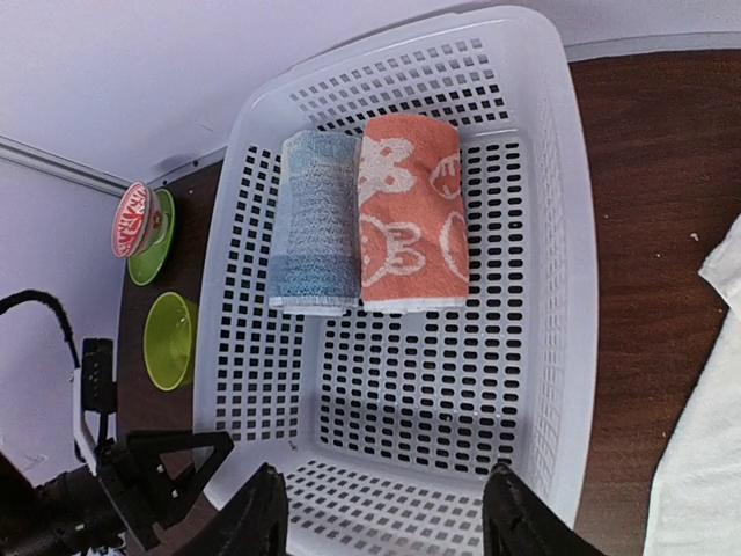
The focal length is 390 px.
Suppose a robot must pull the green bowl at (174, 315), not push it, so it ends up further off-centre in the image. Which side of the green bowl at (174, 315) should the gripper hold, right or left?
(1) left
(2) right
(1)
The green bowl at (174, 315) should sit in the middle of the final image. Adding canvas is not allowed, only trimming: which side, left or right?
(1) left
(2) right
(2)
